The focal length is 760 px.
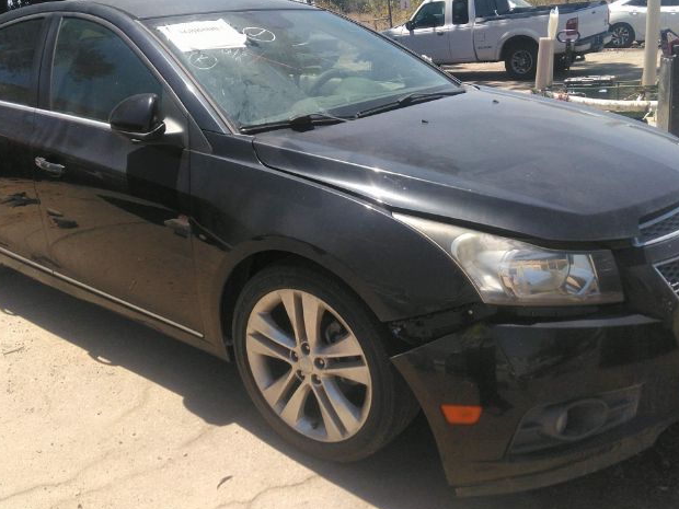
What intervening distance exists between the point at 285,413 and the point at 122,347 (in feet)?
4.66

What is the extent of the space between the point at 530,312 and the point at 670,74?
211 inches

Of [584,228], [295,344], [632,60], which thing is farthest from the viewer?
[632,60]

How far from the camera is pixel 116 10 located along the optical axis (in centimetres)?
352

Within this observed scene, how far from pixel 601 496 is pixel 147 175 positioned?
2.08 meters

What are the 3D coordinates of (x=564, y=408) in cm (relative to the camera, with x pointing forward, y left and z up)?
(230, -66, -45)

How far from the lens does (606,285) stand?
229 centimetres

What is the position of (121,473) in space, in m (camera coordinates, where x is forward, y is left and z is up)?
(2.96, 0.85, -0.85)

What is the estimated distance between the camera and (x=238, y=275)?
116 inches

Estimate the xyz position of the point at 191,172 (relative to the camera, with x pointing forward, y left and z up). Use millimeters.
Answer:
(2988, 587, 325)

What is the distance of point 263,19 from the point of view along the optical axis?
3.73m

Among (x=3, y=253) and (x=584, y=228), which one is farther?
(x=3, y=253)

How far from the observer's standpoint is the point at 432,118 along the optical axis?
3.18 metres

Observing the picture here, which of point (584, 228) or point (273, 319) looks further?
point (273, 319)

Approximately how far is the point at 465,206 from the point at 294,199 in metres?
0.61

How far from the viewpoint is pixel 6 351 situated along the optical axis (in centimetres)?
400

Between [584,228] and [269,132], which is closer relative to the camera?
[584,228]

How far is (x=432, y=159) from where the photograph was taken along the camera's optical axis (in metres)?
2.67

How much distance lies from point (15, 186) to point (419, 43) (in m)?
14.0

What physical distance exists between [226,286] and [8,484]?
1.13m

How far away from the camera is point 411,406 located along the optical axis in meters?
2.53

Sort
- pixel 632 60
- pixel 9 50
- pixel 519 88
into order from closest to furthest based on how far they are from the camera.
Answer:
pixel 9 50 → pixel 519 88 → pixel 632 60

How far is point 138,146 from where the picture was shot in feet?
10.4
